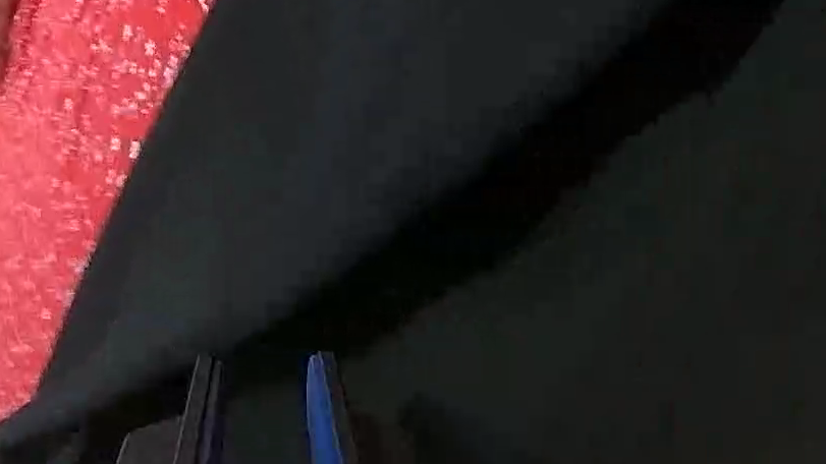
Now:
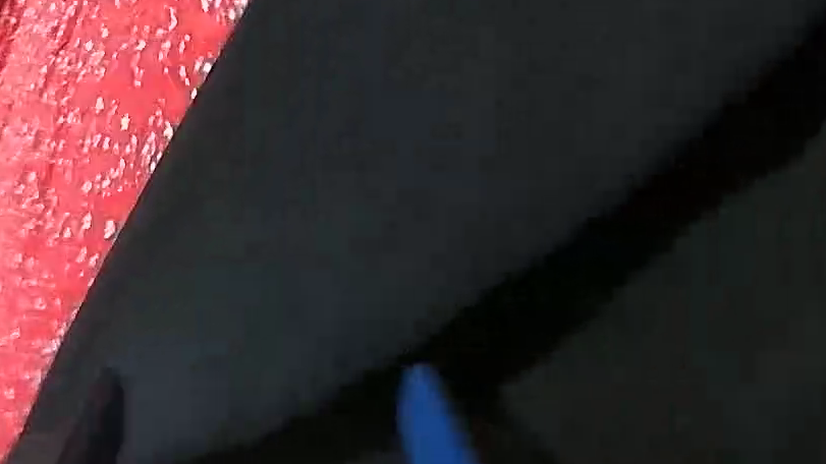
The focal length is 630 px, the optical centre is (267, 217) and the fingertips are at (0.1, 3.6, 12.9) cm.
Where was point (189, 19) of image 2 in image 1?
out of view
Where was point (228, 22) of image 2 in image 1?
out of view
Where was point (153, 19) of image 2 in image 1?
out of view
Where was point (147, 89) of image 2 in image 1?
[169, 15]
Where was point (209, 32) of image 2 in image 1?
out of view
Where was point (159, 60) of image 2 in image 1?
out of view
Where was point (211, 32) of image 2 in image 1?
out of view
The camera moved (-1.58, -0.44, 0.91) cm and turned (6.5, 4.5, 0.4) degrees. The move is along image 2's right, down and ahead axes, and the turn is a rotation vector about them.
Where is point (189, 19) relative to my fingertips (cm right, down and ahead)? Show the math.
In image 1: out of view, so can't triangulate
Estimated depth ≈ 27.9 cm
Right of the camera ≈ -3.6 cm
Down from the camera ≈ -9.1 cm
From the fingertips = (right, down, depth) - fingertips = (-3.6, -9.1, 27.9) - (0.1, 3.6, 12.9) = (-3.7, -12.7, 15.0) cm
Between the fingers? no
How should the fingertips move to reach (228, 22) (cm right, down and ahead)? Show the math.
In image 1: out of view, so can't triangulate
Estimated depth ≈ 24.6 cm
Right of the camera ≈ -1.6 cm
Down from the camera ≈ -7.9 cm
From the fingertips = (right, down, depth) - fingertips = (-1.6, -7.9, 24.6) - (0.1, 3.6, 12.9) = (-1.7, -11.5, 11.7) cm
Between the fingers? no
